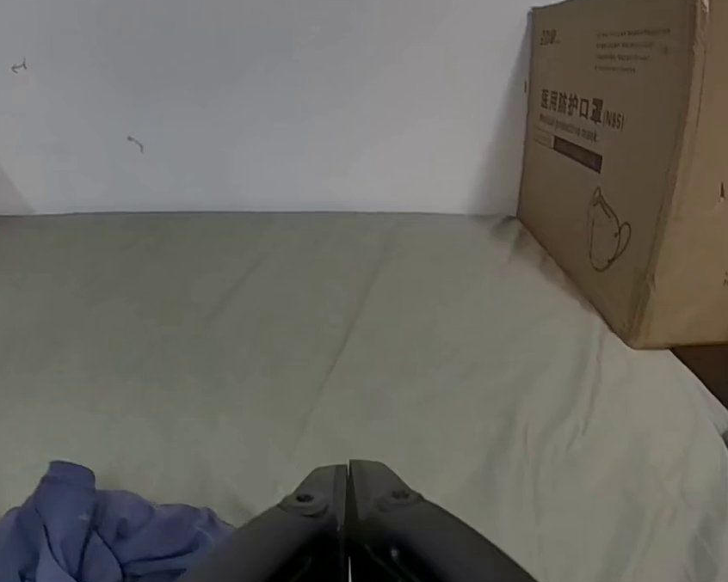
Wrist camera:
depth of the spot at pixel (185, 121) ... 104 cm
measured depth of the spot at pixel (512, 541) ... 35 cm
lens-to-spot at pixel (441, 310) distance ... 69 cm
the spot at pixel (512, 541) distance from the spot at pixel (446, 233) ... 73 cm
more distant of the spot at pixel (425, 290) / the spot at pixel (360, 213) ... the spot at pixel (360, 213)
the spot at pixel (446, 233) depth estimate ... 100 cm
